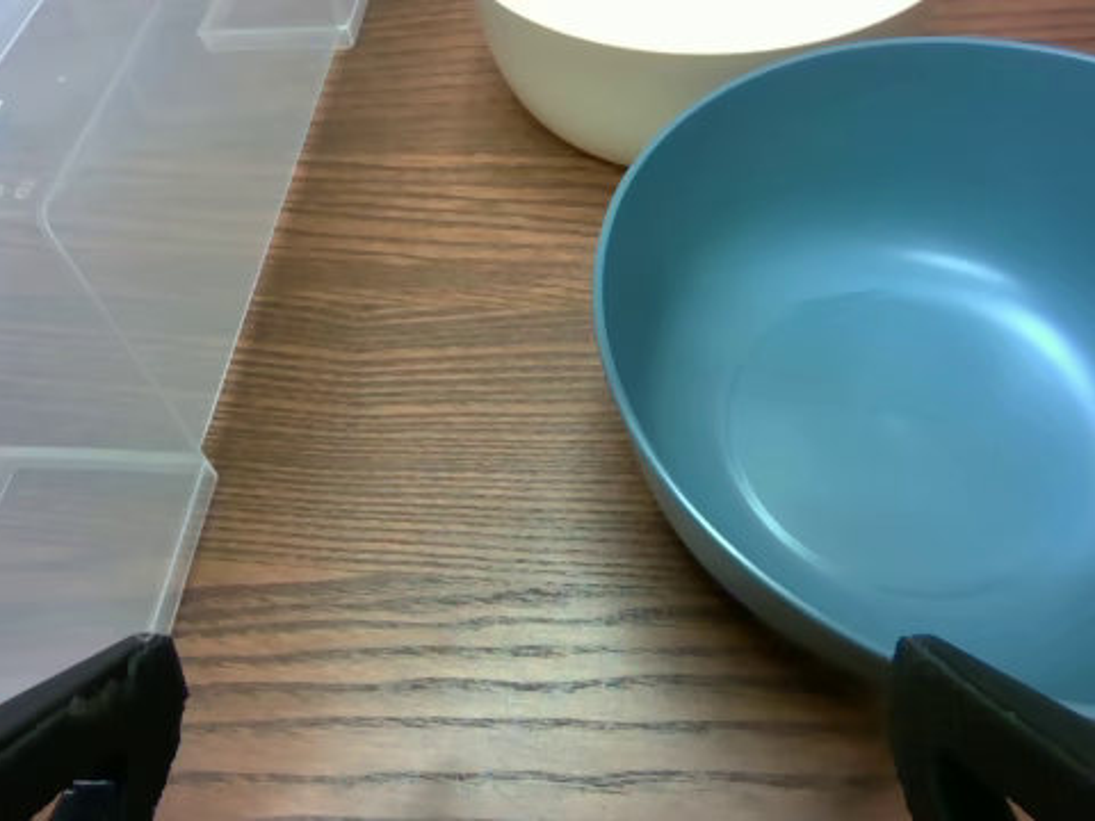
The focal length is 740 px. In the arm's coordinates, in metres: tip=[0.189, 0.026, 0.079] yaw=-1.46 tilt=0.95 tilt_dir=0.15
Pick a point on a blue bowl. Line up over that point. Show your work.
Blue bowl: at (941, 388)
Where the gripper would land: (547, 747)
Gap right in the image ≈ 0.113 m
Gap up in the image ≈ 0.091 m
Image right, in the arm's axes = (cos(yaw), sin(yaw)) = (cos(-1.46), sin(-1.46)) = (0.111, -0.994)
Image up, in the arm's axes = (-sin(yaw), cos(yaw)) = (0.994, 0.111)
Move = gap right * image right + gap up * image up = 0.113 * (0.111, -0.994) + 0.091 * (0.994, 0.111) = (0.103, -0.102) m
Target = tip + move = (0.189, 0.026) + (0.103, -0.102) = (0.292, -0.076) m
Length of the move = sqrt(0.103^2 + (-0.102)^2) = 0.145 m
Lined up already (within 0.02 m)? 0.145 >= 0.02, so no
